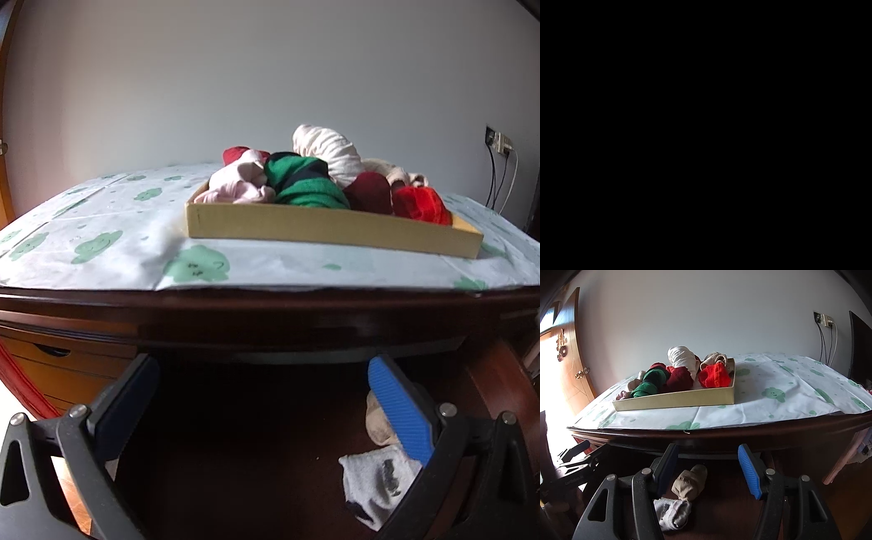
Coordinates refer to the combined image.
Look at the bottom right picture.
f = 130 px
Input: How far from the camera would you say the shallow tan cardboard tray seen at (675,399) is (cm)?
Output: It's 22.2 cm away.
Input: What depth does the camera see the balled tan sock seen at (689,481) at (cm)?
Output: I'd estimate 22.8 cm.
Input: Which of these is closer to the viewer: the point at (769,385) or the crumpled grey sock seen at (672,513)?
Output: The crumpled grey sock seen at (672,513) is nearer.
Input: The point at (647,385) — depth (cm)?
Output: Close to 24.5 cm.
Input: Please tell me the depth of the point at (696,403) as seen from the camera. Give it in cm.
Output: 22.0 cm, roughly.
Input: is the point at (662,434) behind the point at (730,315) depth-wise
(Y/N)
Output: N
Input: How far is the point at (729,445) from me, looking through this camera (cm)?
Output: Approximately 16.1 cm.
